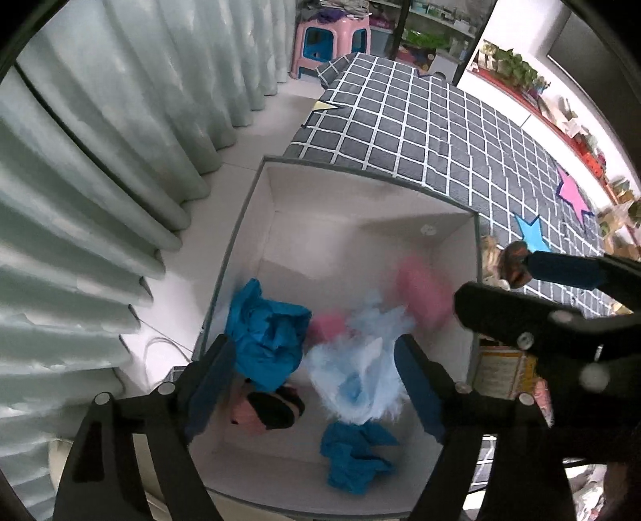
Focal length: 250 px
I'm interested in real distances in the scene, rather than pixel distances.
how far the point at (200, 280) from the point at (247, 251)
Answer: Around 0.708 meters
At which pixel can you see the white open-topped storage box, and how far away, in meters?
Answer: (361, 225), 0.272 meters
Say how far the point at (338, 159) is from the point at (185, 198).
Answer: Around 0.781 meters
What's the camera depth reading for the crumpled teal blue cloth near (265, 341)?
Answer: Around 0.188 meters
